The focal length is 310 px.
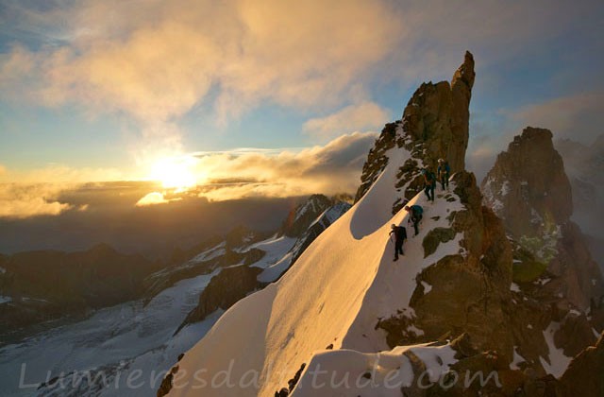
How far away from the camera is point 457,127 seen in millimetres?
55594

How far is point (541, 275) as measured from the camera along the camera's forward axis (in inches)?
1700

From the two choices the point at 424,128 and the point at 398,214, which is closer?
the point at 398,214

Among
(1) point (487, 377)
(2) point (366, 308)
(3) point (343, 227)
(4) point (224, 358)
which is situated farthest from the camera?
(3) point (343, 227)

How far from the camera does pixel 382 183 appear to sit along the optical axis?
4488 cm

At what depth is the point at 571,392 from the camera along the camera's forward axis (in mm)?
12570

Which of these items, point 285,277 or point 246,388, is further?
point 285,277

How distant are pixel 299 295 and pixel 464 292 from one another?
1777 centimetres

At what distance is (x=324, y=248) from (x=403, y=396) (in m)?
29.1

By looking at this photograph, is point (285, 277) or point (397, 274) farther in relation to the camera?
point (285, 277)

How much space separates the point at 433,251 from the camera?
20.9m

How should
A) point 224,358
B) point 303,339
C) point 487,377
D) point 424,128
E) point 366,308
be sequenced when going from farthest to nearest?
point 424,128 > point 224,358 > point 303,339 > point 366,308 > point 487,377

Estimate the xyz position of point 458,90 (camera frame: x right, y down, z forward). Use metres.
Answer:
(28.50, -19.72, 57.00)

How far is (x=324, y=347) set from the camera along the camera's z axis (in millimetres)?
19719

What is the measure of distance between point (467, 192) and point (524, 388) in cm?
1579

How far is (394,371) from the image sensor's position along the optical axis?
36.9 ft

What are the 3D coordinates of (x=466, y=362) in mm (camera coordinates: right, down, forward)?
(5812, 5779, 11023)

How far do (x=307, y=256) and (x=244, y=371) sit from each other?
17487mm

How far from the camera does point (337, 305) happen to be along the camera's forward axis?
24.0m

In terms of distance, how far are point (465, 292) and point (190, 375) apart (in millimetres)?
30925

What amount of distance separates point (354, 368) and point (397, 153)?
4474 cm

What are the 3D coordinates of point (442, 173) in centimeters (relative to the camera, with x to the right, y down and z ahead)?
(1108, -198, 2470)

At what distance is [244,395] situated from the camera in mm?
24250
